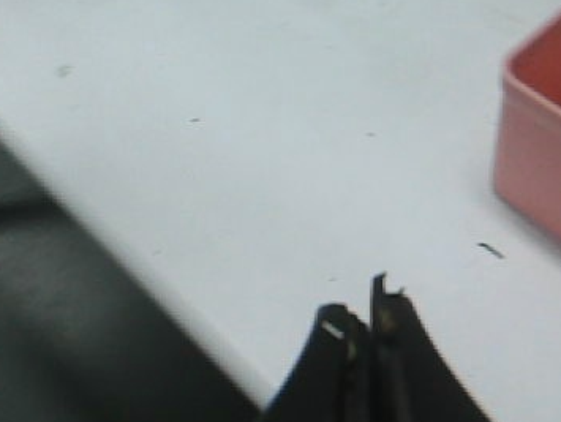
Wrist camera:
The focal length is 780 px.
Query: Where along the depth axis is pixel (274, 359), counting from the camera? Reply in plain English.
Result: From the lens, pixel (274, 359) is about 39.5 centimeters away.
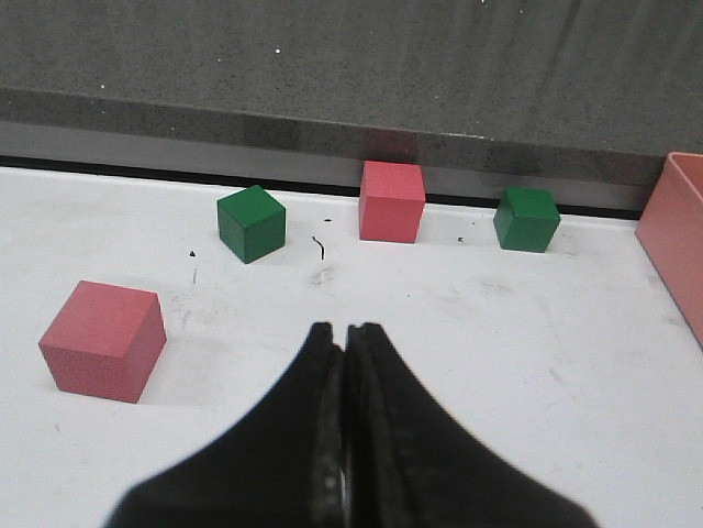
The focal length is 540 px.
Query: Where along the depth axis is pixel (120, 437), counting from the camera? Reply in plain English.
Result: From the lens, pixel (120, 437) is about 38.3 centimeters away.
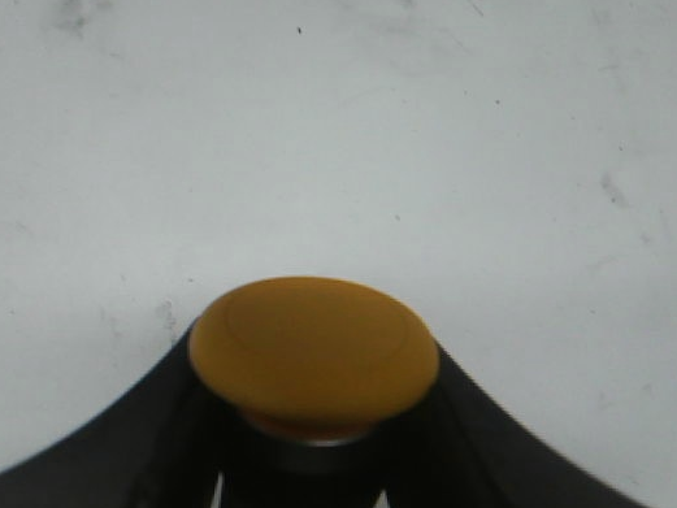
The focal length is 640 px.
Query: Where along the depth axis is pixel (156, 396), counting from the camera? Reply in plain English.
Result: From the lens, pixel (156, 396) is about 9.0 centimeters away.
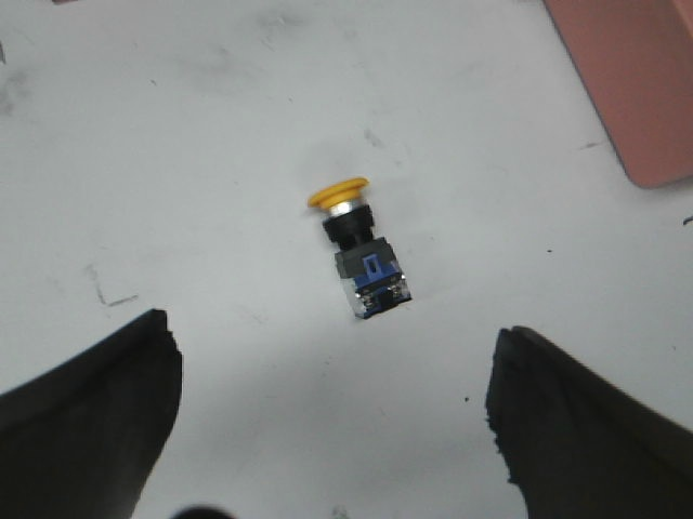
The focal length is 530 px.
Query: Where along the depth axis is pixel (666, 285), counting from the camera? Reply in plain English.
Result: From the lens, pixel (666, 285) is about 34.0 centimeters away.
